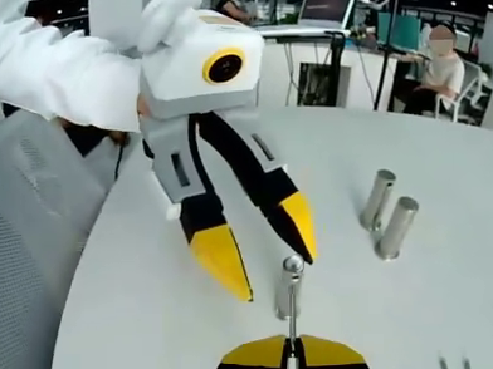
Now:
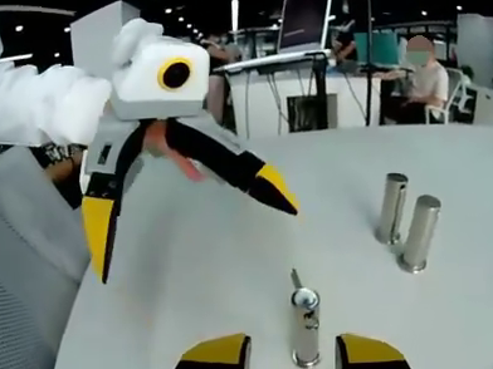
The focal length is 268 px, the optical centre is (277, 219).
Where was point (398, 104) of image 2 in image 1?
[410, 88]
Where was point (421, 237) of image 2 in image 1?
[397, 232]
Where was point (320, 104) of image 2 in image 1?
[332, 75]
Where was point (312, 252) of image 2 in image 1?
hidden
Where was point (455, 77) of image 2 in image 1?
[473, 72]
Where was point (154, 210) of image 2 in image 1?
hidden
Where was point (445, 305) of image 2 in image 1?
[408, 293]
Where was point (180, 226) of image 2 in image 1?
hidden
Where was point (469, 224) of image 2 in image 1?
[447, 225]
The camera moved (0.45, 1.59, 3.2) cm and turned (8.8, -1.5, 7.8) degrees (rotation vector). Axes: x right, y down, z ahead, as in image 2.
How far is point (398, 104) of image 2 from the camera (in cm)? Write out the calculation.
Match in image 1: (410, 88)
Lens distortion: too large to triangulate
Depth ≈ 194.0 cm
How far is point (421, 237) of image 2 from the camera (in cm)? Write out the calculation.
Match in image 1: (397, 232)
Lens distortion: too large to triangulate
Depth ≈ 18.2 cm
